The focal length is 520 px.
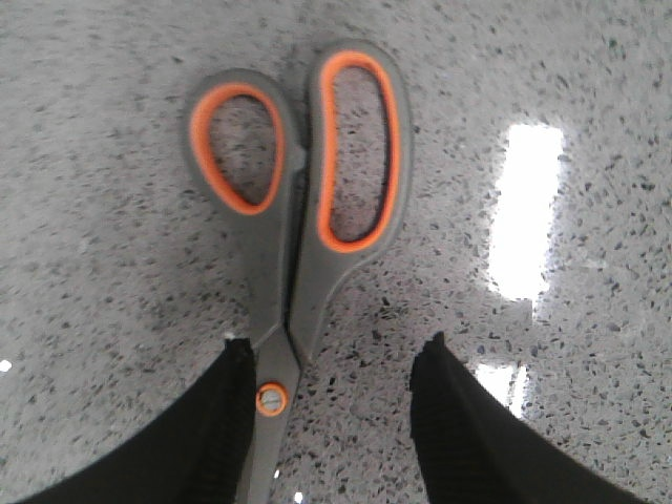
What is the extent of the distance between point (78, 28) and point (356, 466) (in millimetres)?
183

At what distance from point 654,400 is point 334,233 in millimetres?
118

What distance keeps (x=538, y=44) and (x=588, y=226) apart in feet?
0.200

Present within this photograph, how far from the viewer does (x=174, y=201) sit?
0.607 feet

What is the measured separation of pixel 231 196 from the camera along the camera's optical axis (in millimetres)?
174

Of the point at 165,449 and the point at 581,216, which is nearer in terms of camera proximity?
the point at 165,449

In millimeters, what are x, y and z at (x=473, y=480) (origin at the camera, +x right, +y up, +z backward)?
(20, -36, -76)

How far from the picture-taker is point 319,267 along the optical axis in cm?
16.9

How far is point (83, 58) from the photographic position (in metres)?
0.186

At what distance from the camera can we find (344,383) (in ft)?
0.596

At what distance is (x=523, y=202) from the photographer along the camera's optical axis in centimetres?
17.1

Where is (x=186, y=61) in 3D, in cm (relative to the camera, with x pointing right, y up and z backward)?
(-5.3, 5.9, -18.2)

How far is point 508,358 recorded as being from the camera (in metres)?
0.174

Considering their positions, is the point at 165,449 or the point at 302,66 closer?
the point at 165,449

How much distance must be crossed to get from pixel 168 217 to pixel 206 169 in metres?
0.026

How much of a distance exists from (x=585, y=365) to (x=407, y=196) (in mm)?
81

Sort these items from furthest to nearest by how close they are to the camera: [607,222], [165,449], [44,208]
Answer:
[44,208] → [607,222] → [165,449]

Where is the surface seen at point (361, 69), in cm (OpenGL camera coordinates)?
(0.8, 5.5, -17.5)

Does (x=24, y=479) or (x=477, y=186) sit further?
(x=24, y=479)

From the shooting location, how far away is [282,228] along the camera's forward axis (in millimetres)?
171

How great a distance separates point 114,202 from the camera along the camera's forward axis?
18.7 cm

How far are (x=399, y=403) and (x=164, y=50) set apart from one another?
0.485ft

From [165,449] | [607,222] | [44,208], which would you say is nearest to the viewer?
[165,449]
